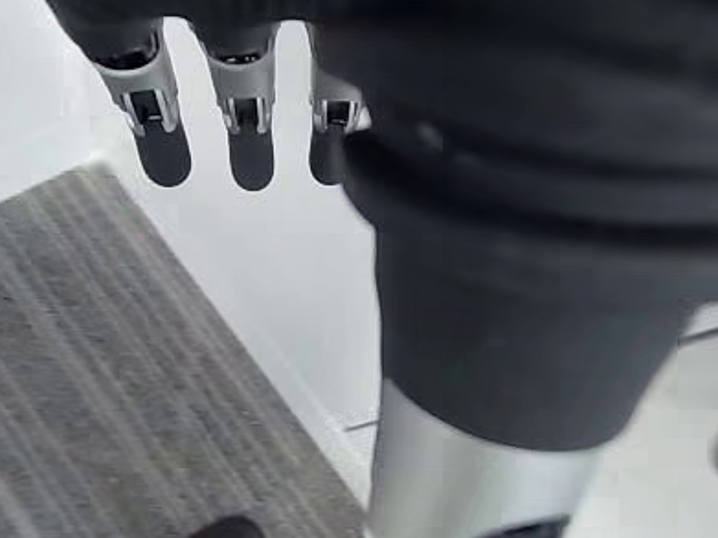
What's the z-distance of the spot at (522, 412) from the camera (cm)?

Estimated at 7.8 cm.

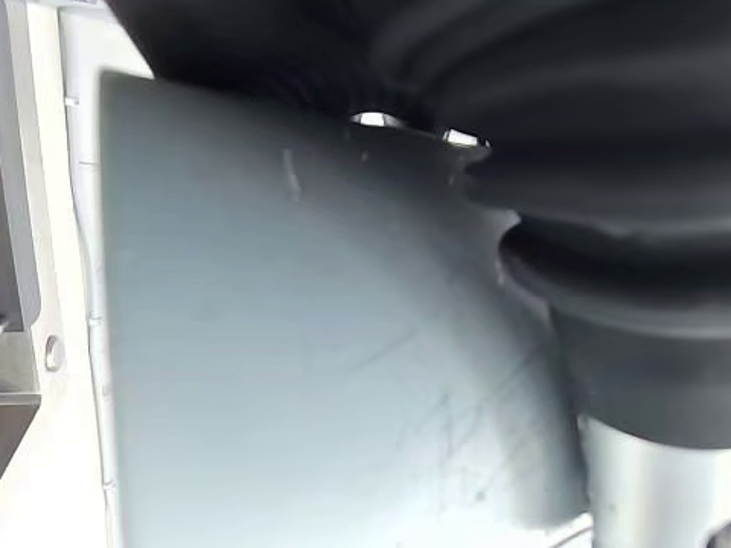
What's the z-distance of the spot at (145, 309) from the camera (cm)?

Estimated at 7.3 cm.

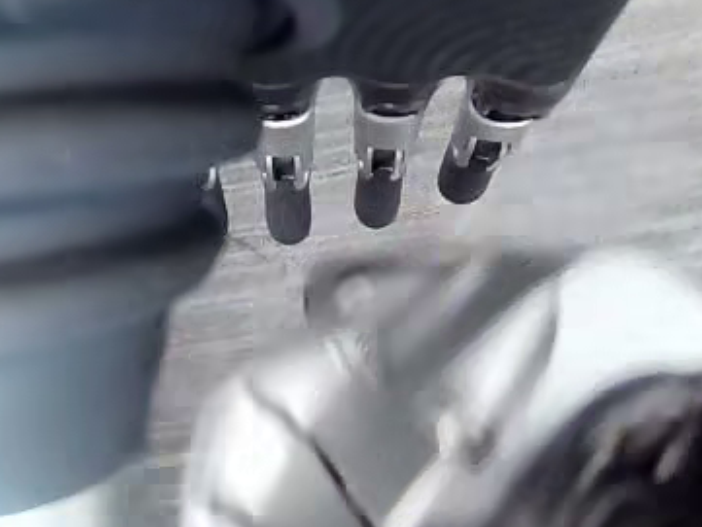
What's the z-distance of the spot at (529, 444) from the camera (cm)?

Estimated at 19.7 cm.

